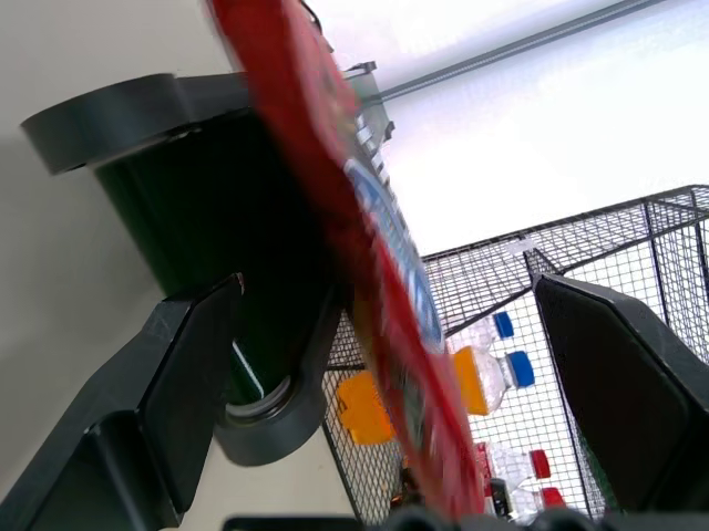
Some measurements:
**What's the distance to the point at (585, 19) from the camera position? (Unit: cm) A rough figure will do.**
76

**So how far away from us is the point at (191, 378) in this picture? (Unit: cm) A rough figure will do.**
7

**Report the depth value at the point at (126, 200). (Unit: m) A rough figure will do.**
0.11

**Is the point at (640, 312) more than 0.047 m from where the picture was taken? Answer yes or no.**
yes

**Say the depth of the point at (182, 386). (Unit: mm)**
70

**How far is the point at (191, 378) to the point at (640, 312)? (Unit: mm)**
78

